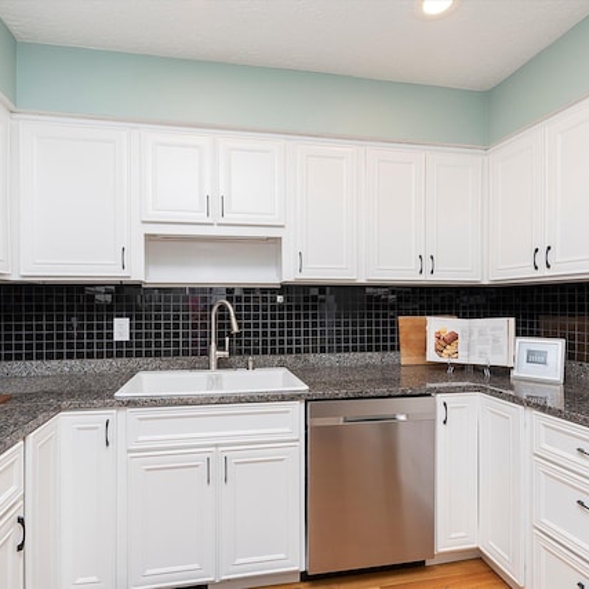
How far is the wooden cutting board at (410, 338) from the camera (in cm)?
261.5
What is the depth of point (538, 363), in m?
2.102
